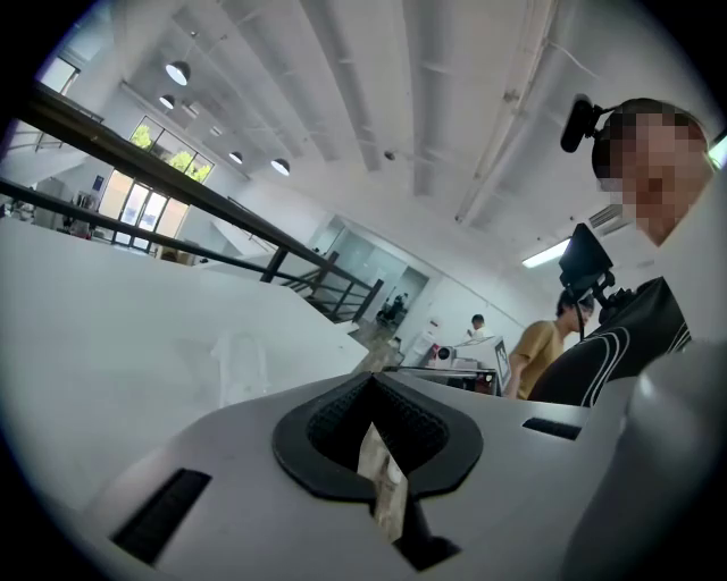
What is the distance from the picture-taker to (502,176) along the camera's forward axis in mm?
2292

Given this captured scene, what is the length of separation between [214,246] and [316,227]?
5.028 metres

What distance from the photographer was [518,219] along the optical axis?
2867 millimetres

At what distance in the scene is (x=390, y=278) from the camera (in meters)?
6.379

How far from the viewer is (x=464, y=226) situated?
13.893ft

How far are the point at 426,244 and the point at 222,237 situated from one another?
807.3 centimetres

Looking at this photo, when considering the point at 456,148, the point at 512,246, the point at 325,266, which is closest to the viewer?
the point at 325,266

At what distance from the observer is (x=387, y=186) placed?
4.807 meters

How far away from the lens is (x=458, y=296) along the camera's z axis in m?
4.099

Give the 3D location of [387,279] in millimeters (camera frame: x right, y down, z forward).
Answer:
(708, -406, 6387)

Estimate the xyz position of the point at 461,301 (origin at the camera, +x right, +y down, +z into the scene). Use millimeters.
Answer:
(2359, 275, 4060)

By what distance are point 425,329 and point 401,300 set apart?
237.0cm

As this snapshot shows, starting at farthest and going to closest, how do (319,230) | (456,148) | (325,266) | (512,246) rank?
(319,230), (512,246), (456,148), (325,266)

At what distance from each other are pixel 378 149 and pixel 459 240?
3.276 metres

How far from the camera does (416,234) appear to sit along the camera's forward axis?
4.500 metres

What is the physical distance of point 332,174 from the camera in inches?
205.00

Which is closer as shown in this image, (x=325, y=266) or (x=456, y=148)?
(x=325, y=266)

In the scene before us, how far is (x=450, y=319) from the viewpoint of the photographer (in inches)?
158.95

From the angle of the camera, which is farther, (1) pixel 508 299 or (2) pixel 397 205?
(2) pixel 397 205

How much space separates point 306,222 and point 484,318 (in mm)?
6037

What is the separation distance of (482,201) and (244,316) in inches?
166.80

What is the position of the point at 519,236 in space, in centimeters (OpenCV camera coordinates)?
(359.4, -129.3, 322.3)

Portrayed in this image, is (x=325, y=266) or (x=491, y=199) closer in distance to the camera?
(x=325, y=266)
